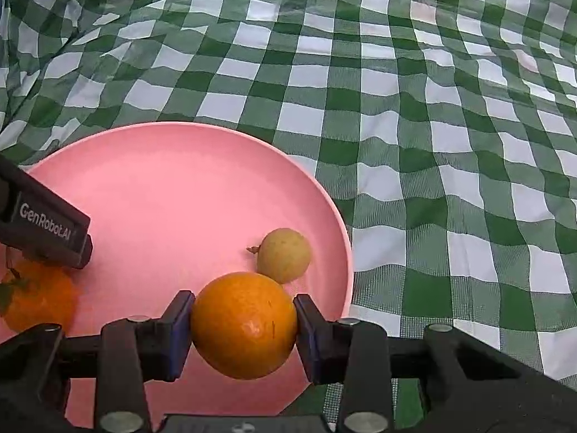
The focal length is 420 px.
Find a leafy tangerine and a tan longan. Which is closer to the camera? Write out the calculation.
Leafy tangerine: at (41, 297), depth ≈ 17.1 cm
Tan longan: at (284, 254), depth ≈ 19.6 cm
Compare the depths: 17.1 < 19.6
Answer: leafy tangerine
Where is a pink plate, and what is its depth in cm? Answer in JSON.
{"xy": [167, 178], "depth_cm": 25.4}
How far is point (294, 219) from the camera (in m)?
0.226
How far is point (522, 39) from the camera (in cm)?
40.9
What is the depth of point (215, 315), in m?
0.121
